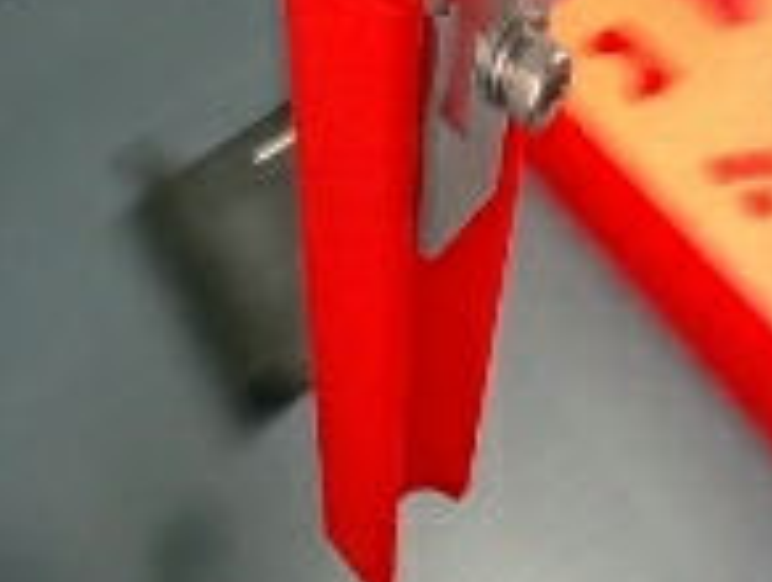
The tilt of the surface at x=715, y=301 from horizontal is 89°.
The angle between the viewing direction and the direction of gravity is 37°.
